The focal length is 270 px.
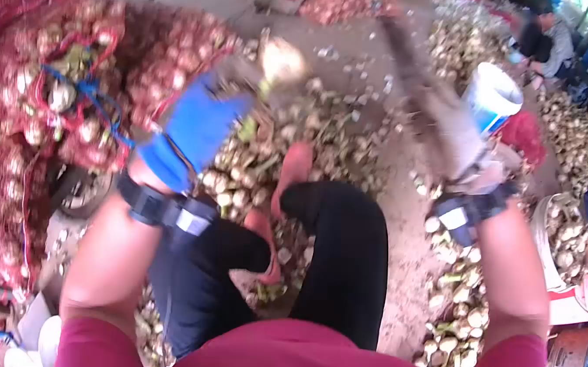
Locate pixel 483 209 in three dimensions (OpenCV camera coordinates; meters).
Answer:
(0.216, 0.027, 0.249)

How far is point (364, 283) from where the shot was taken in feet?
1.445

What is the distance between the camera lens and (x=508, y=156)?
0.602 metres

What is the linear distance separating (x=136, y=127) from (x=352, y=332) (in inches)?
26.12

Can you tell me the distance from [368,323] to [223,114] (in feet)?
1.391

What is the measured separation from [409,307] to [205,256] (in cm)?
63.2

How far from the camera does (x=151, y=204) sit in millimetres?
226

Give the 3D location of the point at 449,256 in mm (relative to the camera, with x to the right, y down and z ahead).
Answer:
(509, 233, 748)

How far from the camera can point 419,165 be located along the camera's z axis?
93.5 centimetres

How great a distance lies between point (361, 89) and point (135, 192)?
1.039 meters

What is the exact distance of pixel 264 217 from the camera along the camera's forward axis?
0.809 meters

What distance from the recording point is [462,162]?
0.861 ft

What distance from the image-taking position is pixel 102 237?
204 mm

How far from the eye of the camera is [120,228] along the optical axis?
0.210 meters

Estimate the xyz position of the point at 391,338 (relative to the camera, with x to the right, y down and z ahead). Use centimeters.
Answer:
(29.4, 45.8, 66.1)

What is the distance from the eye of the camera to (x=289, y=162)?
763 mm
